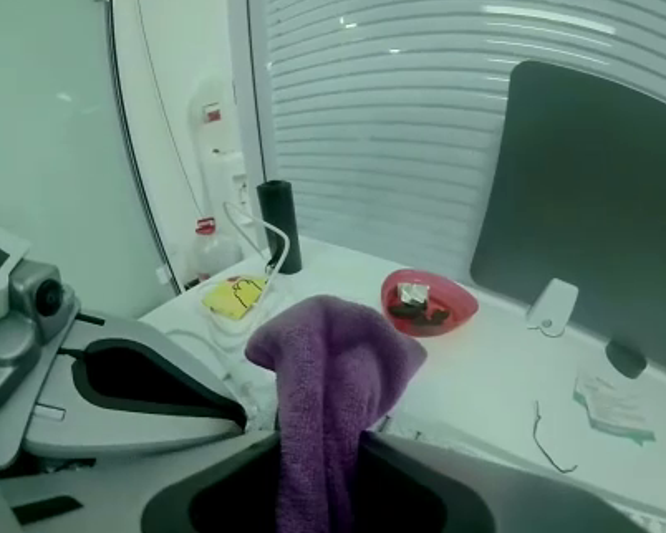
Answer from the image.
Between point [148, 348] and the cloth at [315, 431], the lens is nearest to the cloth at [315, 431].
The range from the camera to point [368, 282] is 0.324 metres.
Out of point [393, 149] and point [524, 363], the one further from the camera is point [393, 149].
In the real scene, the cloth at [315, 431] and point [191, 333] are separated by 0.224 metres, point to point.
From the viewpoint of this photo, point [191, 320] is 0.265 metres away.
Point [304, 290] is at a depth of 0.310 metres.
